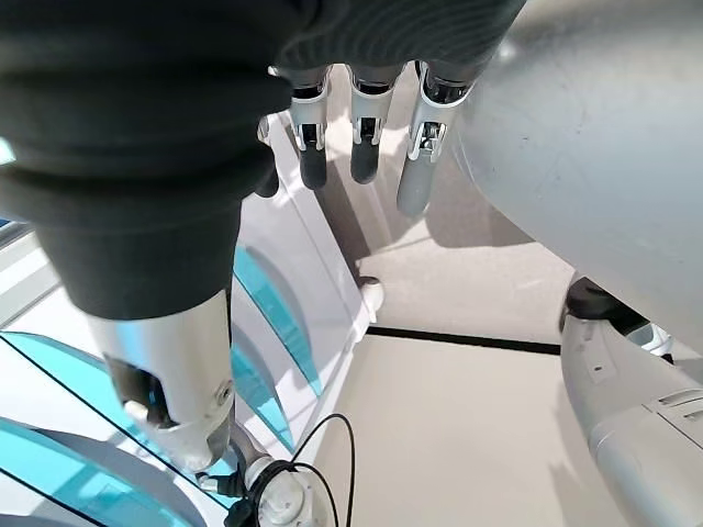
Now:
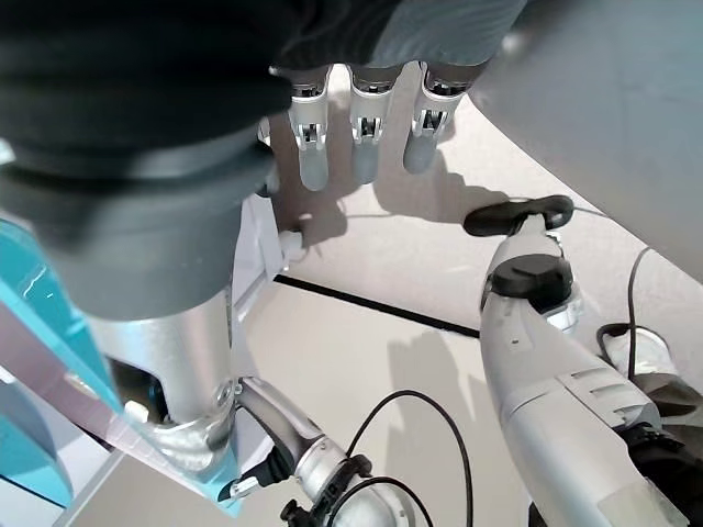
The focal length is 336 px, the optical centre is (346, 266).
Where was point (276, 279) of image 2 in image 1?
[368, 332]
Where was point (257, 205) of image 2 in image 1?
[337, 268]
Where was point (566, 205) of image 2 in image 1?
hidden
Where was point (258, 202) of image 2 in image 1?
[337, 265]
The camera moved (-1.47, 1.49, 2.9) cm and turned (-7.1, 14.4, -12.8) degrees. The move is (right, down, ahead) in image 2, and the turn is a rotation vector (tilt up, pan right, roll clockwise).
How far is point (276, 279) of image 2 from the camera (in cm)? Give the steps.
Same point in image 1: (368, 332)
Lens distortion: small
Corrected for the turn = (368, 332) rotated by (7.1, -14.4, 12.8) degrees = (273, 284)
Disparity in y = 284 − 279 = 5 px, too small to triangulate
Depth by eye ≈ 116.8 cm
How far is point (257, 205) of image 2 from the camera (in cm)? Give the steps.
Same point in image 1: (337, 268)
Lens distortion: small
Corrected for the turn = (337, 268) rotated by (7.1, -14.4, 12.8) degrees = (255, 214)
Disparity in y = 214 − 205 = 9 px, too small to triangulate
Depth by eye ≈ 76.7 cm
